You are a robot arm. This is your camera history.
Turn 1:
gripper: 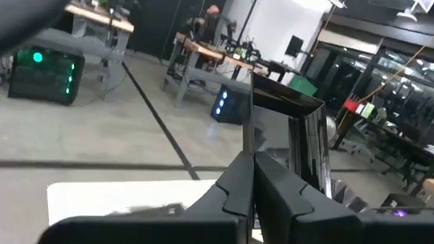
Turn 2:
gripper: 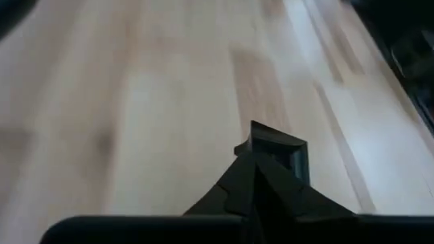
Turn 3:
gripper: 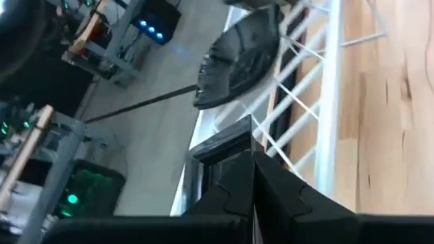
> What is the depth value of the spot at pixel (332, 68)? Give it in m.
0.18 m
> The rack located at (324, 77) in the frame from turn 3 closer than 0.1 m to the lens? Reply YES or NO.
NO
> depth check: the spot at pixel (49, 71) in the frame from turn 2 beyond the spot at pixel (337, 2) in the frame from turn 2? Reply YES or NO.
NO
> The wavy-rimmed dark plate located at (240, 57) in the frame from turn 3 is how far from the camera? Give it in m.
0.22 m
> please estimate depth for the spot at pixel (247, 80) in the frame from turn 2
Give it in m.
0.24 m
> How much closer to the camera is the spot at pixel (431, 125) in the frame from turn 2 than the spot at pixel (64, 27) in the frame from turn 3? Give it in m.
2.80 m
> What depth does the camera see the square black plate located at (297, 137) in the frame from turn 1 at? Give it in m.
0.13 m
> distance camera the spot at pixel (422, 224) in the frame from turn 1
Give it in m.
0.03 m
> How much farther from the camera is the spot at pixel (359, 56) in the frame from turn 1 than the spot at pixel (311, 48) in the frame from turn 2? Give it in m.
3.99 m
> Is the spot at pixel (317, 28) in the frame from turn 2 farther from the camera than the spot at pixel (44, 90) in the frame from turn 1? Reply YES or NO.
NO
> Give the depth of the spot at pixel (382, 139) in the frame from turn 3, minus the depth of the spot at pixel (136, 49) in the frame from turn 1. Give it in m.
-3.61 m
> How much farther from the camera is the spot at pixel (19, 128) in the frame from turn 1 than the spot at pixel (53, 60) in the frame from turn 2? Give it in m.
1.61 m
